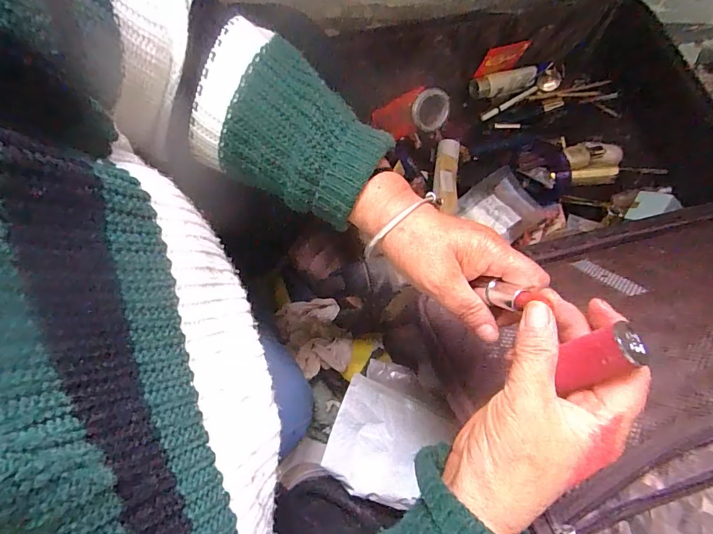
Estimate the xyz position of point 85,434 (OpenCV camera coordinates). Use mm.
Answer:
(-104, 65, 163)

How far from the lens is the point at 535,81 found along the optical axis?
72.8 centimetres

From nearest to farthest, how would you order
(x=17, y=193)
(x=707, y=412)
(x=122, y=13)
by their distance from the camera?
(x=17, y=193) → (x=122, y=13) → (x=707, y=412)

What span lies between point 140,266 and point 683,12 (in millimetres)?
883

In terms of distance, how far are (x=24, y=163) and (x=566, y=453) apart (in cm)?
26.7

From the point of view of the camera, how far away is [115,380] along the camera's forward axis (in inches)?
7.23

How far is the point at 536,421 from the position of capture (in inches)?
8.13

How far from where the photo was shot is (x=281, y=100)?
28.4 centimetres

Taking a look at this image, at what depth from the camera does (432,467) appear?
258 mm

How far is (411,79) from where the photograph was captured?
717 mm

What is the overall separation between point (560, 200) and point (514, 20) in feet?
0.93

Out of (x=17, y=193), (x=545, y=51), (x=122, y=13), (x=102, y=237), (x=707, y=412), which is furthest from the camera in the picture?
(x=545, y=51)

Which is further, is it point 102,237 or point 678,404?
point 678,404

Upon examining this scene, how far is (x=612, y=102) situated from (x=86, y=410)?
837 mm

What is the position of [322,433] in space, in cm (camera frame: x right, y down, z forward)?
(-5.2, 25.8, 65.8)

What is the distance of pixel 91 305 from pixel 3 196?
52mm

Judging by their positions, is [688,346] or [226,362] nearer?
[226,362]

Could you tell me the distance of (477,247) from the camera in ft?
0.85

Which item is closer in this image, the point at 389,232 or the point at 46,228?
the point at 46,228

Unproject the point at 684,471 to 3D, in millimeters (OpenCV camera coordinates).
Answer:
(232, 145, 301)

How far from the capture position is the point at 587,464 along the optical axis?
0.21 meters

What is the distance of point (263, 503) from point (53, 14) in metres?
0.27

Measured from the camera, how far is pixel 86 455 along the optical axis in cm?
15.9
